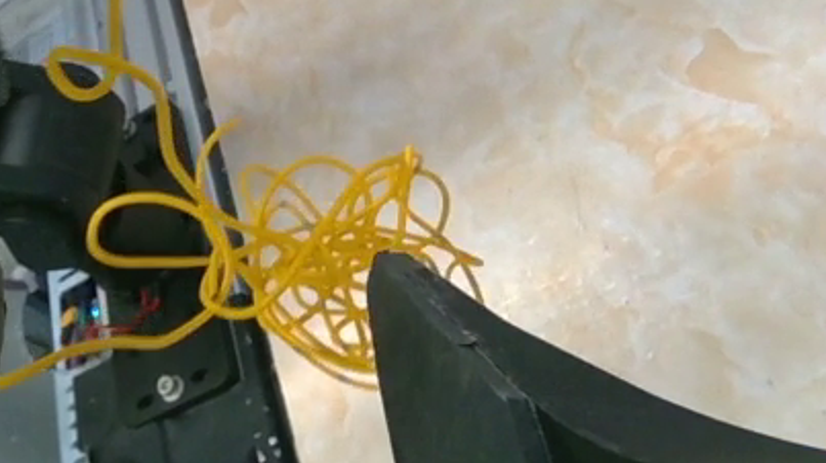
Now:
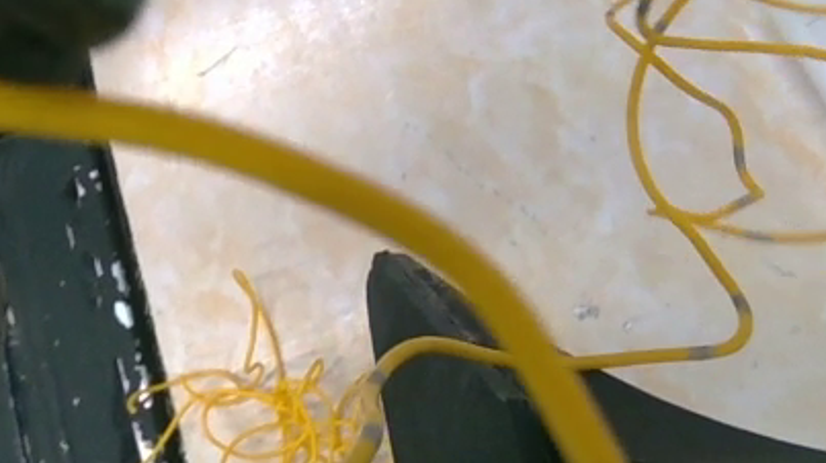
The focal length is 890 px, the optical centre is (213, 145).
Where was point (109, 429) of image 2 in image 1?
out of view
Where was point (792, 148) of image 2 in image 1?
out of view
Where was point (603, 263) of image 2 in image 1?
out of view
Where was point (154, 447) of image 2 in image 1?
out of view
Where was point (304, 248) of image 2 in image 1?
out of view
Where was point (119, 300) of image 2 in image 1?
out of view
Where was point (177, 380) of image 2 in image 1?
out of view
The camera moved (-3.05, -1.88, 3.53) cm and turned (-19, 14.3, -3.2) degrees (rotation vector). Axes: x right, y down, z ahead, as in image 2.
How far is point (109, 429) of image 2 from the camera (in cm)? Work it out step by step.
In image 1: out of view, so can't triangulate
Depth ≈ 37.2 cm
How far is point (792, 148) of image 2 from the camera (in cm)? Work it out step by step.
In image 1: out of view, so can't triangulate
Depth ≈ 31.0 cm
